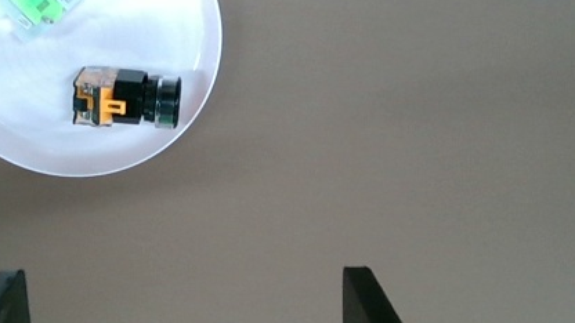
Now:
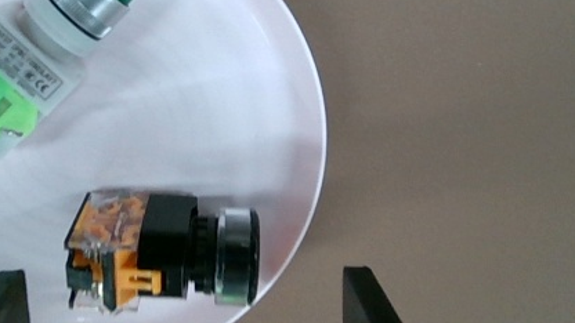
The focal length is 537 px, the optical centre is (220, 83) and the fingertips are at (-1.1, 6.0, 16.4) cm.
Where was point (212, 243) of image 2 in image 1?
[154, 92]
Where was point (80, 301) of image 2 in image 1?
[79, 120]
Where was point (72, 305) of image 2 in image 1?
[74, 122]
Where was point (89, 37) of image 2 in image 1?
out of view
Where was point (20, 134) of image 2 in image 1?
[51, 22]
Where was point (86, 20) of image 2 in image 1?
out of view
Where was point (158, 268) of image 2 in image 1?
[124, 99]
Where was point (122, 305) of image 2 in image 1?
[103, 122]
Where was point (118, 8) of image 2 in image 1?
out of view
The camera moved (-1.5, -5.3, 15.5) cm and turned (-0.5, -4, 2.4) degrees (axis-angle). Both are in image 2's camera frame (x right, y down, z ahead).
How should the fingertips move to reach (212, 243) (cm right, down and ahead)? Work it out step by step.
Match in image 1: (154, 92)
Lens distortion: small
With the camera's turn undone = (154, 92) rotated by (0.5, 4, -2.4) degrees = (192, 89)
Disparity in y = 89 - 243 = -154 px
Pixels from centre = 89 - 83 = 6 px
Depth = (focal length * move down - pixels from centre * move ahead) / disparity = (537 * (-5.3) - 6 * 15.5) / (-154) = (-2846.1 - 93) / (-154) = -2939.1 / (-154) = 19.1 cm
Right of the camera = (x - centre x) * depth / focal length = (212 - 220) * 19.1 / 537 = -0.3 cm
Down from the camera = (y - centre y) * depth / focal length = (243 - 83) * 19.1 / 537 = 5.7 cm
From the fingertips = (right, down, depth) - fingertips = (-0.3, 5.7, 19.1) - (-1.1, 6.0, 16.4) = (0.8, -0.3, 2.7) cm
Would closing now pinch that exact spot? no
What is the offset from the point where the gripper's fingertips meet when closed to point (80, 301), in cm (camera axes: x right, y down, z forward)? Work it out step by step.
Match in image 1: (79, 120)
Lens distortion: small
With the camera's turn undone = (79, 120) rotated by (0.5, 4, -2.4) degrees = (120, 120)
Disparity in y = 120 - 301 = -181 px
Pixels from centre = 120 - 83 = 37 px
Depth = (focal length * move down - pixels from centre * move ahead) / disparity = (537 * (-5.3) - 37 * 15.5) / (-181) = (-2846.1 - 573.5) / (-181) = -3419.6 / (-181) = 18.9 cm
Right of the camera = (x - centre x) * depth / focal length = (80 - 220) * 18.9 / 537 = -4.9 cm
Down from the camera = (y - centre y) * depth / focal length = (301 - 83) * 18.9 / 537 = 7.7 cm
From the fingertips = (right, down, depth) - fingertips = (-4.9, 7.7, 18.9) - (-1.1, 6.0, 16.4) = (-3.8, 1.7, 2.5) cm
Would closing now pinch that exact spot? no
